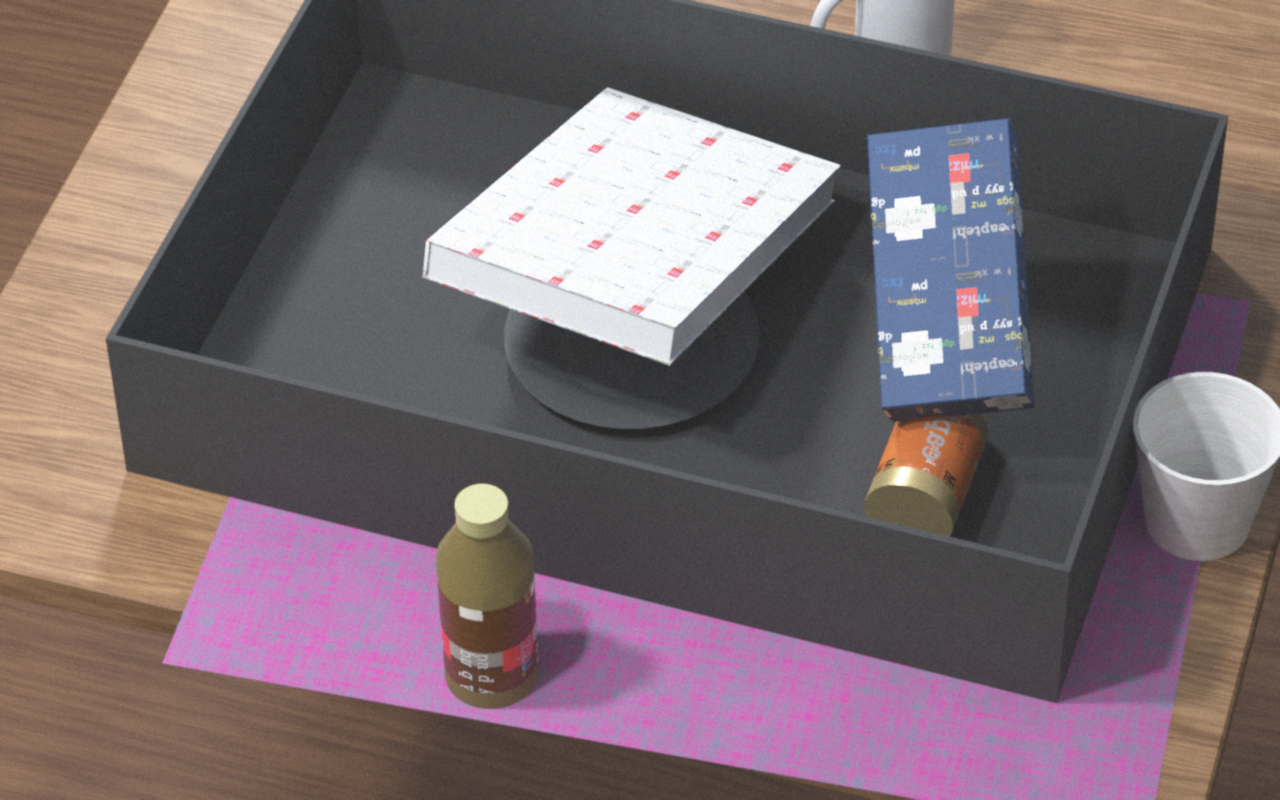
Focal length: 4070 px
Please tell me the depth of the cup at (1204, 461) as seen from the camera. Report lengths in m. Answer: In this image, the depth of the cup at (1204, 461) is roughly 2.5 m.
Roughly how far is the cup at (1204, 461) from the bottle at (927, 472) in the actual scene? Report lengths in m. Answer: The cup at (1204, 461) and the bottle at (927, 472) sit about 0.2 m from each other.
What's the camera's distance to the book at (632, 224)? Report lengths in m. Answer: The book at (632, 224) sits 2.5 m from the camera.
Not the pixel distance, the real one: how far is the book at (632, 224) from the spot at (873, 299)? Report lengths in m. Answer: The book at (632, 224) and the spot at (873, 299) sit about 0.2 m from each other.
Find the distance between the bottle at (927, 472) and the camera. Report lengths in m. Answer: The bottle at (927, 472) appears at a camera distance of 2.5 m.
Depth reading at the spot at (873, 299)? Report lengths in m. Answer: Seen from the camera, the spot at (873, 299) lies at a depth of 2.6 m.
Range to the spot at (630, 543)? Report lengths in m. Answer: The spot at (630, 543) has a depth from the camera of 2.4 m.
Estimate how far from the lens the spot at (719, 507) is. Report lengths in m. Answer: Relative to the camera, the spot at (719, 507) sits at a depth of 2.4 m.
